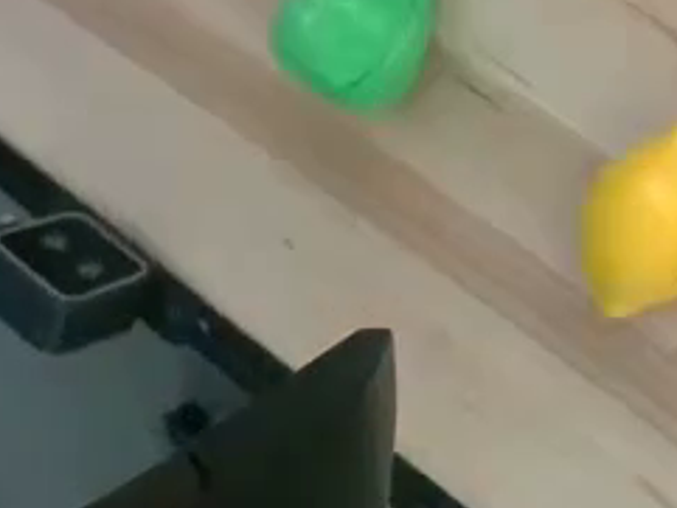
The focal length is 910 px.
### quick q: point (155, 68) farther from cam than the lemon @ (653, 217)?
Yep.

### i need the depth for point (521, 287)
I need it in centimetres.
I'd estimate 32.4 centimetres.

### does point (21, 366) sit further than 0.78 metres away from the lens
Yep.

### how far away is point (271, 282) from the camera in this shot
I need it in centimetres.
It's roughly 37.1 centimetres from the lens.

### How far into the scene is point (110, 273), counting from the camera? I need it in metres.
Depth: 0.375 metres.

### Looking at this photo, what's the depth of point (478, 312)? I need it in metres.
Around 0.333 metres.

